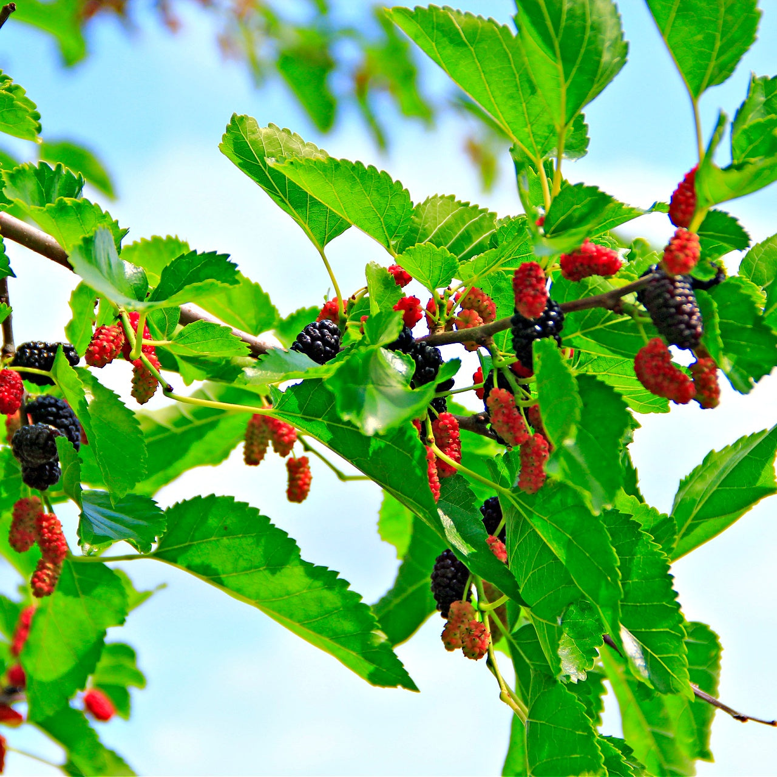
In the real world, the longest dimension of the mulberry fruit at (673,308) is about 1 inch.
